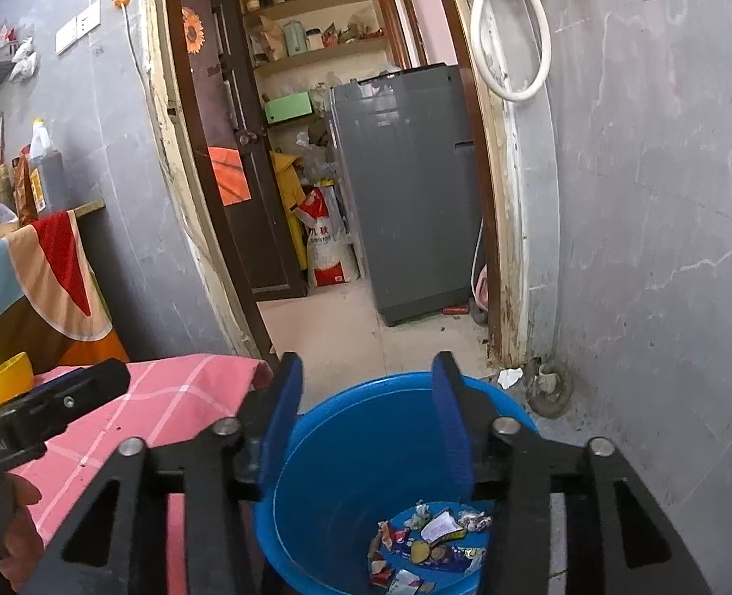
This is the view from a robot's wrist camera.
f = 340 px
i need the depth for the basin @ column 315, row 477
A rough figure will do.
35 centimeters
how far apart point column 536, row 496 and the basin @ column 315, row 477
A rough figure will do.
35 centimeters
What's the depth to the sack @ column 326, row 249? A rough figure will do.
161 centimeters
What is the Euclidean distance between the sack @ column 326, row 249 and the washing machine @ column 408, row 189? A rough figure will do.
68 centimeters
